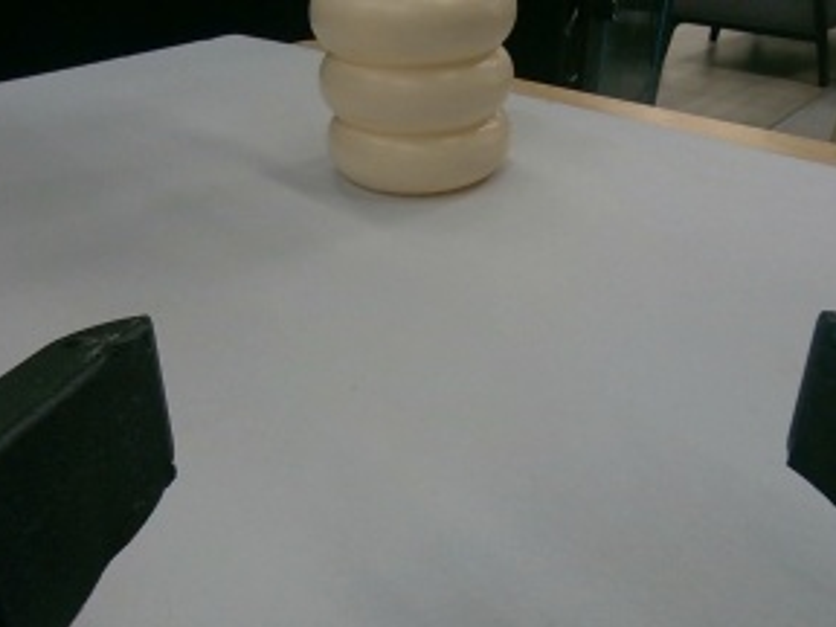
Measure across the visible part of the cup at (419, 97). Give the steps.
Actual size ≈ 9.2 cm
Opposite edges: (326, 97), (506, 97)
Size in the image = 506 − 326 = 180 px
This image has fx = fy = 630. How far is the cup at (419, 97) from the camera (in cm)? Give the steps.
Depth = focal length × actual size / size in the image = 630 × 9.2 / 180 = 32.2 cm
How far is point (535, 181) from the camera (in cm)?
35.0
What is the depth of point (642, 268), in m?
0.272
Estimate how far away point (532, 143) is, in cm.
39.6
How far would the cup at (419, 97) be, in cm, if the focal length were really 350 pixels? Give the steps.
Depth = focal length × actual size / size in the image = 350 × 9.2 / 180 = 17.9 cm
